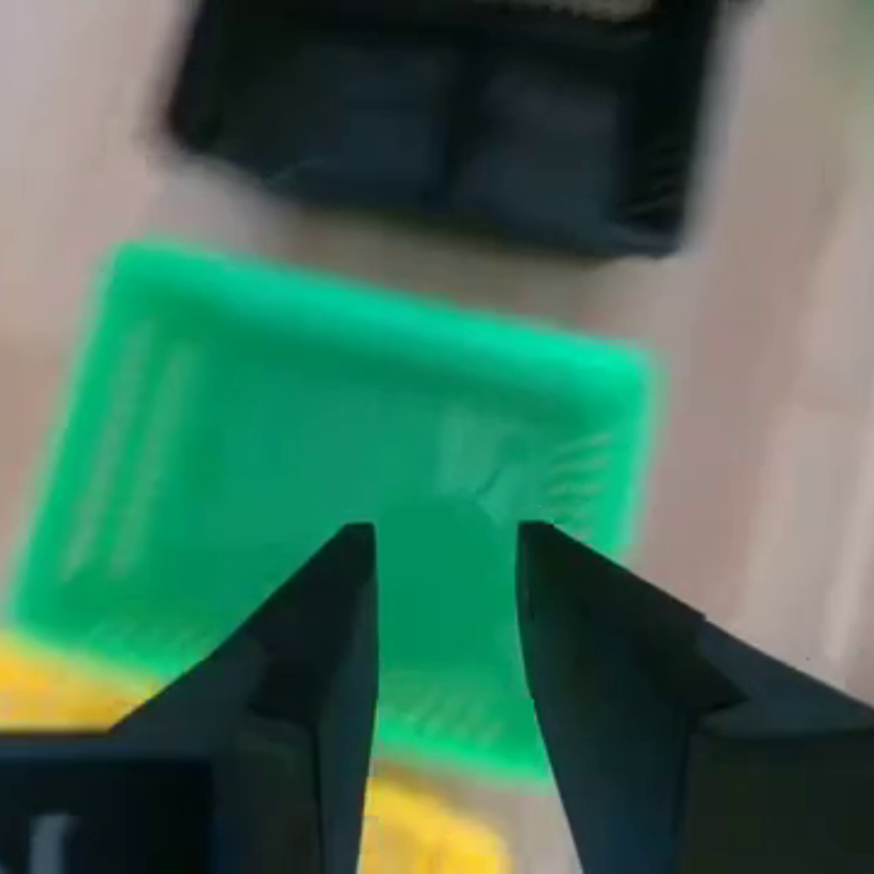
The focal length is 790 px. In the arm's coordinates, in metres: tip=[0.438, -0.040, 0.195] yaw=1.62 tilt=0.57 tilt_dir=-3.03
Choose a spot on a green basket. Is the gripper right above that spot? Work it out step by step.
Green basket: pixel (328, 474)
Spot straight below the gripper: (429, 588)
Offset right in the picture ≈ -0.037 m
Offset up in the picture ≈ 0.041 m
Picture right, in the arm's axes = (cos(yaw), sin(yaw)) = (cos(1.62), sin(1.62)) = (-0.049, 0.999)
Picture up, in the arm's axes = (-sin(yaw), cos(yaw)) = (-0.999, -0.049)
Move = offset right × picture right + offset up × picture up = -0.037 × (-0.049, 0.999) + 0.041 × (-0.999, -0.049) = (-0.039, -0.039) m
Goal = tip + move = (0.438, -0.040) + (-0.039, -0.039) = (0.399, -0.079) m
Distance to move = √((-0.039)² + (-0.039)²) = 0.055 m
Lined up (within 0.02 m)? 0.055 ≥ 0.02, so no
